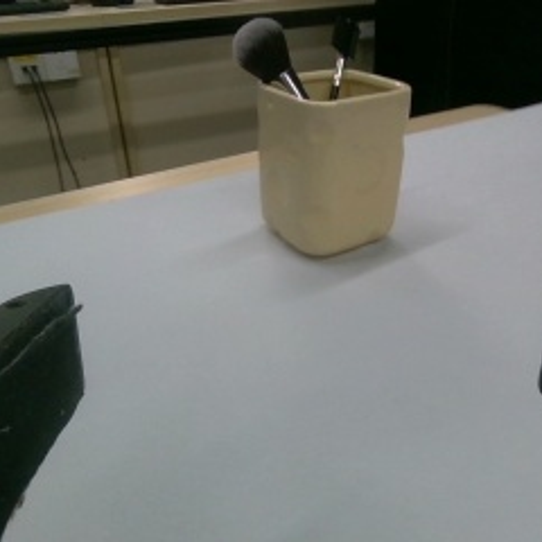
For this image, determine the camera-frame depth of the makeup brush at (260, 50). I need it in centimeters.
Approx. 31 cm.
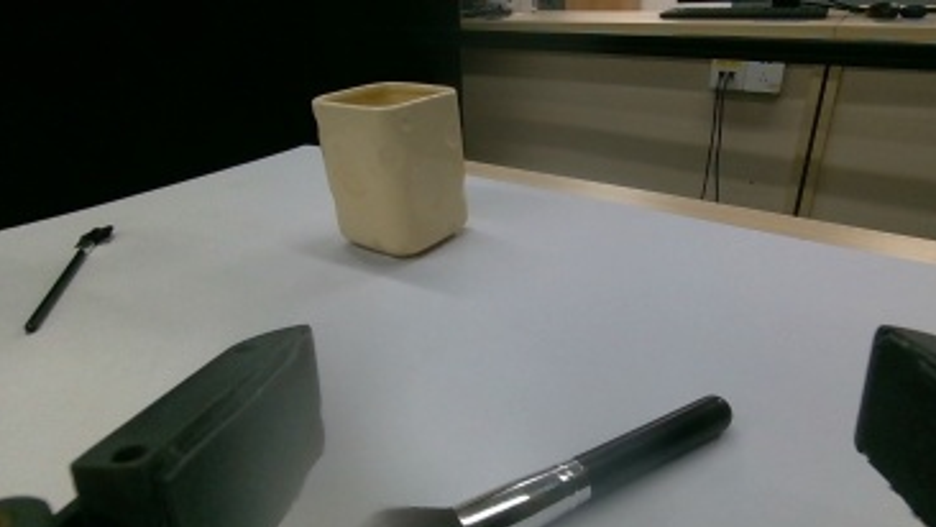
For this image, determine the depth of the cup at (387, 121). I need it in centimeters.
Approx. 35 cm.
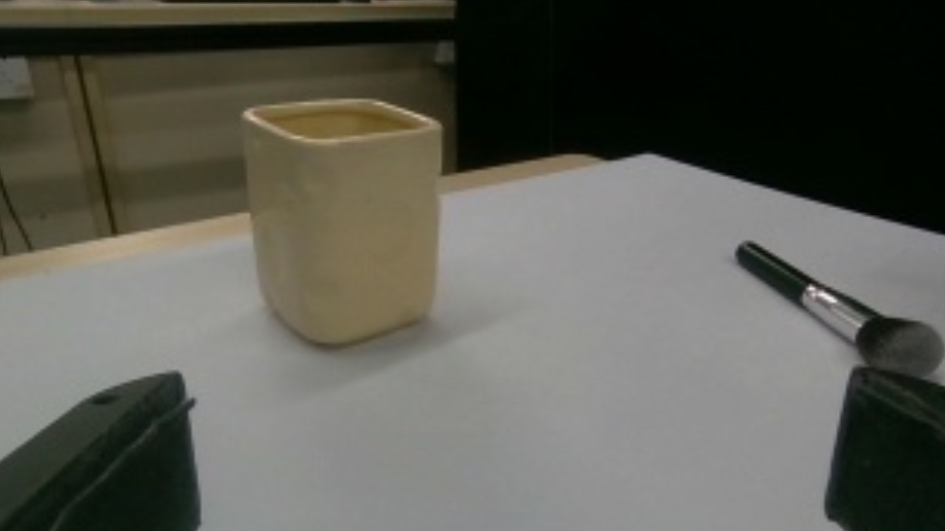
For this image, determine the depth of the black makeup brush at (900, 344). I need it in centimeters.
Approx. 34 cm.
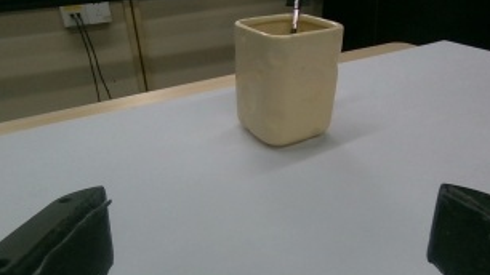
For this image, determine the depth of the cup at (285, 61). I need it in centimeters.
Approx. 29 cm.
